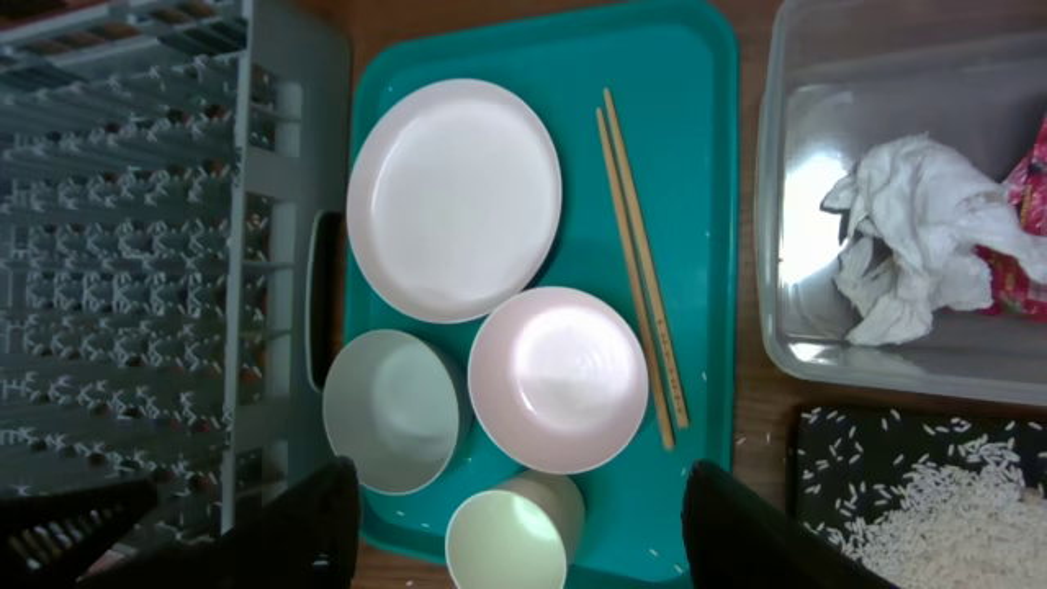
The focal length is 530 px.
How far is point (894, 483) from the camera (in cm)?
30.9
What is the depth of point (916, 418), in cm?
30.6
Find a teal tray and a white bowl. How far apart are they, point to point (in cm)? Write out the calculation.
Teal tray: at (651, 48), depth ≈ 37.1 cm
White bowl: at (398, 418), depth ≈ 43.7 cm
Gap in the image plane ≈ 33.5 cm
Depth gap = 43.7 - 37.1 = 6.6 cm
Straight-line distance = √(gap in the image plane² + depth gap²) = √(33.5² + 6.6²) = 34.1 cm
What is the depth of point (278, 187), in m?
0.405
